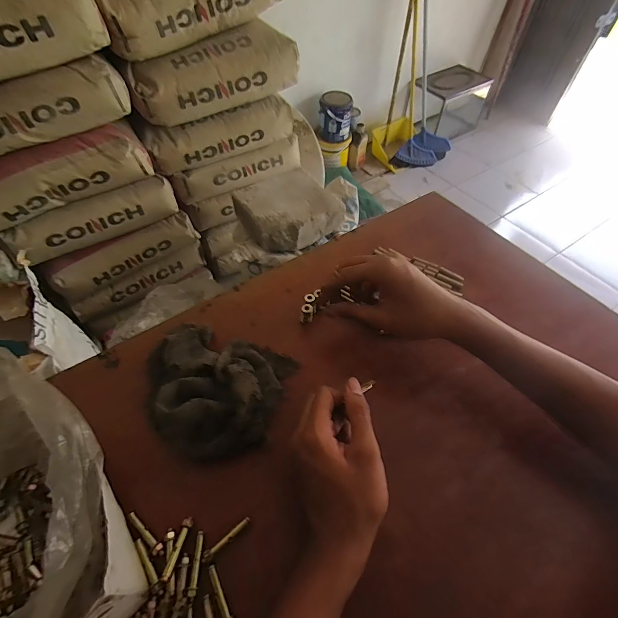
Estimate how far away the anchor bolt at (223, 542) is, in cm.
30.5
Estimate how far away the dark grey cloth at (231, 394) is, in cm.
36.9
